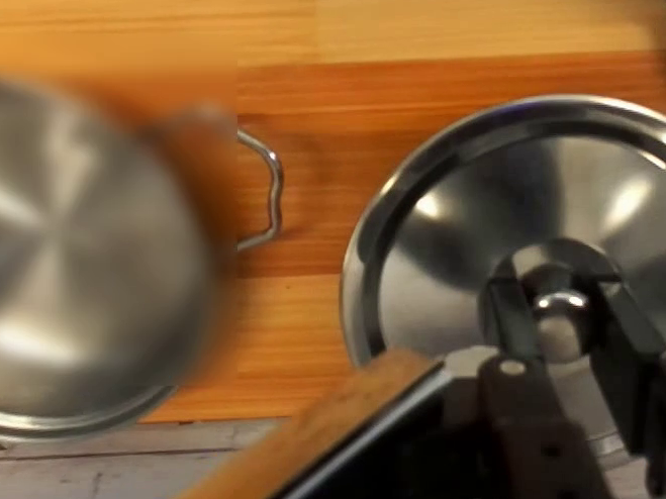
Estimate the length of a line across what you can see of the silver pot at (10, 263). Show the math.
Physical span: about 9.8 cm
Opposite edges: (3, 438), (52, 91)
Span in the image = sqrt((52 - 3)^2 + (438 - 91)^2) = 350 px
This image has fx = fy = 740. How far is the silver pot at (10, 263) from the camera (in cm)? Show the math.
Depth = focal length * physical span / span in the image = 740 * 9.8 / 350 = 20.7 cm
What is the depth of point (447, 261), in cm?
18.5
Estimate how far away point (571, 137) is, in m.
0.17
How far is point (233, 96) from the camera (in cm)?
19.4
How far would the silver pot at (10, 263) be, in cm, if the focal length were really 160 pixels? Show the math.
Depth = focal length * physical span / span in the image = 160 * 9.8 / 350 = 4.5 cm
